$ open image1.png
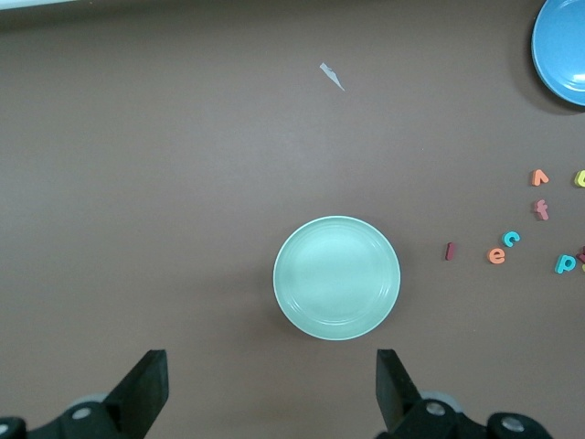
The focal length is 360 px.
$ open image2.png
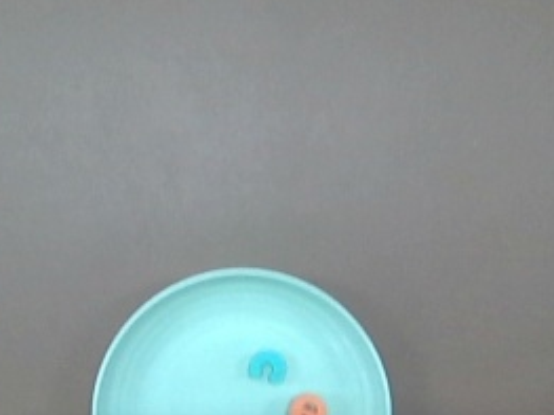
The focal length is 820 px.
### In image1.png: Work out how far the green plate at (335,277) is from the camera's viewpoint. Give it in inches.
22.4 inches.

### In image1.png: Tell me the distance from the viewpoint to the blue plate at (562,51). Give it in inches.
21.3 inches.

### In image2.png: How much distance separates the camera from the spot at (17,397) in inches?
21.1 inches.

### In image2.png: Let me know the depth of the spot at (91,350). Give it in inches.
21.4 inches.

